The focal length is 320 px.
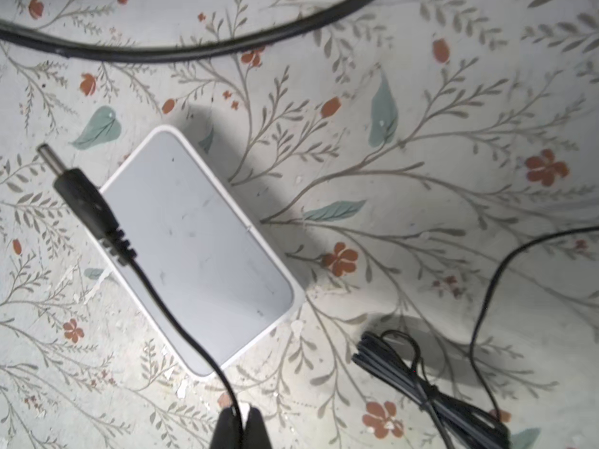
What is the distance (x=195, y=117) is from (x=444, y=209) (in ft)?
0.42

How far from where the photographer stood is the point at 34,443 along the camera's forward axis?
0.578ft

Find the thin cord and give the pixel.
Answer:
(181, 331)

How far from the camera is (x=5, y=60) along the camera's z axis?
17.3cm

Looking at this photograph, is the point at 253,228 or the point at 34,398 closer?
the point at 253,228

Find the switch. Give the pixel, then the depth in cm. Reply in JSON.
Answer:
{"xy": [197, 251], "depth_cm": 14.4}

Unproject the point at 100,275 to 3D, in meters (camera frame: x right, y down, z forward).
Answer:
(-0.118, 0.028, 0.171)

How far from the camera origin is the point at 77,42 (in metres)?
0.17

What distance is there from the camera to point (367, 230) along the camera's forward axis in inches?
6.37

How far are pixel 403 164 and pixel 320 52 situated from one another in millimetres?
63

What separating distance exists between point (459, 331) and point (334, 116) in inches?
4.32

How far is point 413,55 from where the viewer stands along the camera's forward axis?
160 mm

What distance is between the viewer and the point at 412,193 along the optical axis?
160mm

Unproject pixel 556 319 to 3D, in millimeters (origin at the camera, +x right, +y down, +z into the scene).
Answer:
(107, 38, 157)

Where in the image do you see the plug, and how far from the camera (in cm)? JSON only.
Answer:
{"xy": [80, 193], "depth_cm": 7.2}

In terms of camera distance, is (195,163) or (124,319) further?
(124,319)

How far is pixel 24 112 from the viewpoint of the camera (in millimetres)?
173

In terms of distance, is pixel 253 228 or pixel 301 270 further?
pixel 301 270

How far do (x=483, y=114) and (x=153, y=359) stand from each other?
19.9 centimetres

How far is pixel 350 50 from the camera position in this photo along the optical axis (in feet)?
0.53
